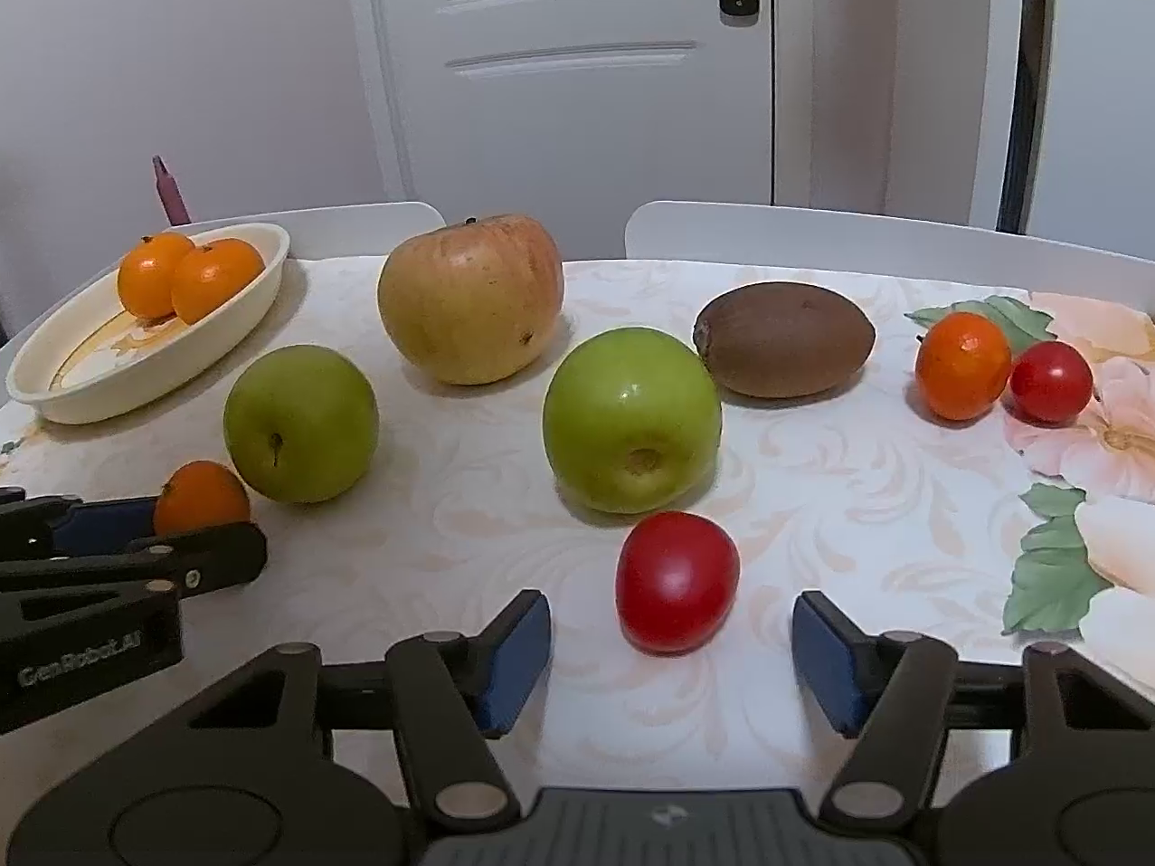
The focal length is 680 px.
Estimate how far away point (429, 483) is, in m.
0.220
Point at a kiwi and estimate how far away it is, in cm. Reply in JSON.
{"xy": [784, 338], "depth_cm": 22.7}
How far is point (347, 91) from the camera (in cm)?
112.5
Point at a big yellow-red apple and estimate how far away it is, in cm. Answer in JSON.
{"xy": [473, 300], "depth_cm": 23.0}
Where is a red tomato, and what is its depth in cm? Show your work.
Position in the image: (676, 582)
Endpoints: (662, 656), (689, 513)
Span in the image = √((689 - 662)² + (656 - 513)²) = 146 px
Real span ≈ 3.6 cm
Depth = focal length · real span / span in the image = 680 · 3.6 / 146 = 16.8 cm
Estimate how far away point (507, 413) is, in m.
0.249
